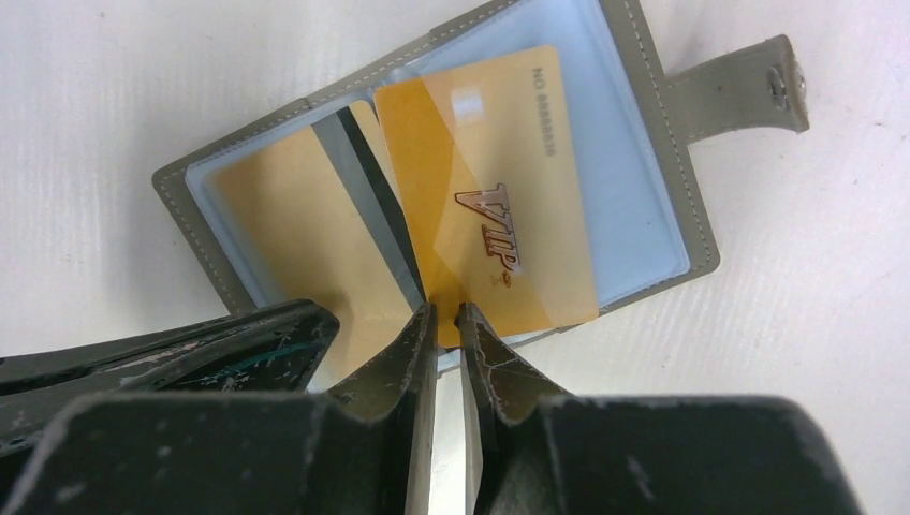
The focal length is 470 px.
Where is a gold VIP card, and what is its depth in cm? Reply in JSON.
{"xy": [472, 118], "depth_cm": 13.7}
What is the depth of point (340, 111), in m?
0.14
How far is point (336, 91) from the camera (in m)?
0.15
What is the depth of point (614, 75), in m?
0.13
